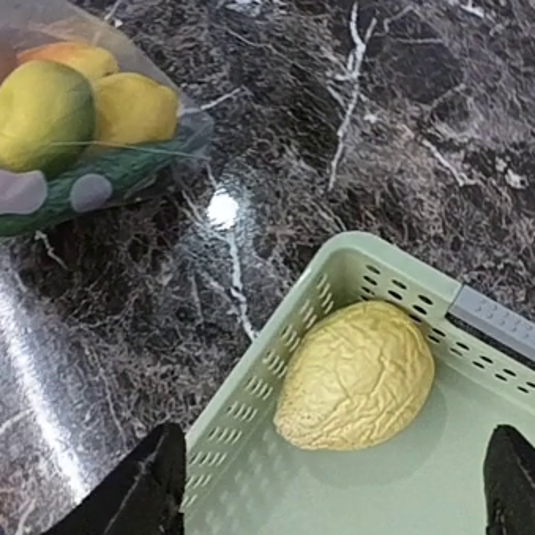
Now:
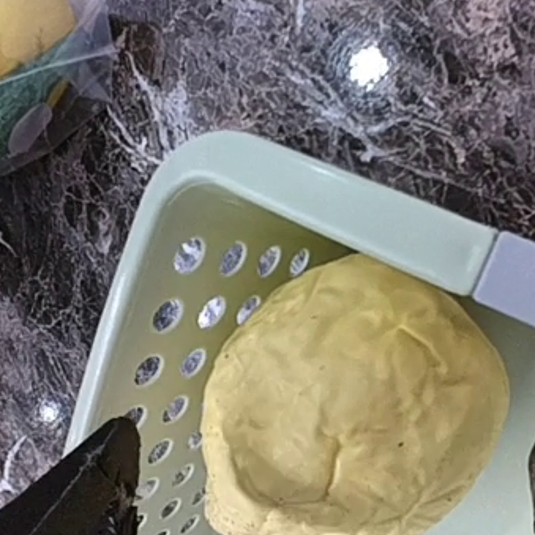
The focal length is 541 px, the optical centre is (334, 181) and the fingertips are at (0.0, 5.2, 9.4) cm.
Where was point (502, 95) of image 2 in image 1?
[433, 250]
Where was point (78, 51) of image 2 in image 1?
[188, 150]
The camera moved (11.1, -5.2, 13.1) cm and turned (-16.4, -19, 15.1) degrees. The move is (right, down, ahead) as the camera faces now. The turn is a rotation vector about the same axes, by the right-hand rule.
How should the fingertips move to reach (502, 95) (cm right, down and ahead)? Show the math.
Match in image 1: (433, 250)
Lens distortion: small
Without the rotation = (433, 250) rotated by (16.4, 19, -15.1) degrees = (636, 34)
Disparity in x = 636 − 502 = 134 px
Pixels from centre = 636 − 334 = 302 px
Depth = (focal length × move right − pixels from centre × move ahead) ÷ disparity = (541 × 11.1 − 302 × 13.1) ÷ 134 = (6005.1 − 3956.2) ÷ 134 = 2048.9 ÷ 134 = 15.3 cm
Right of the camera ≈ 5.0 cm
Down from the camera ≈ -2.5 cm
Offset = (right, down, depth) − fingertips = (5.0, -2.5, 15.3) − (0.0, 5.2, 9.4) = (5.0, -7.7, 5.9) cm
Would the fingertips close on that exact spot? no
